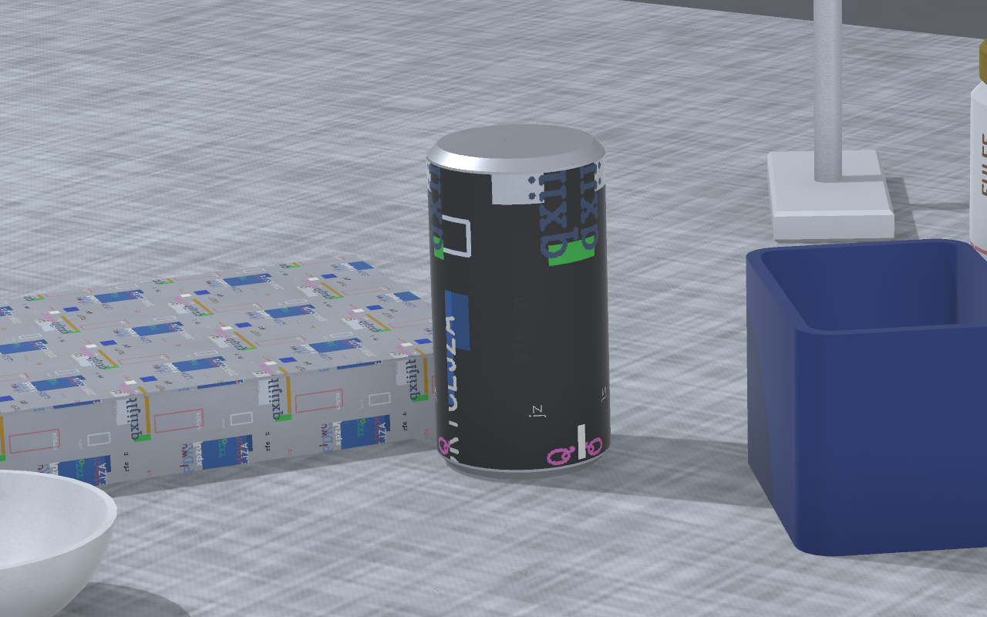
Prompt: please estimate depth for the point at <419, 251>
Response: approximately 5.3ft

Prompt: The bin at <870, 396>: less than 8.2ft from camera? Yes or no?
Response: yes

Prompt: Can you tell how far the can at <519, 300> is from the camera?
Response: approximately 4.1ft

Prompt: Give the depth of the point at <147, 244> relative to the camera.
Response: approximately 5.4ft

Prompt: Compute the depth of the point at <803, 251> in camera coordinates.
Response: approximately 4.2ft

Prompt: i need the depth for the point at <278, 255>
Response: approximately 5.3ft

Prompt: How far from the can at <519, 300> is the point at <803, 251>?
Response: approximately 0.4ft

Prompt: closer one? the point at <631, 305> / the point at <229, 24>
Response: the point at <631, 305>

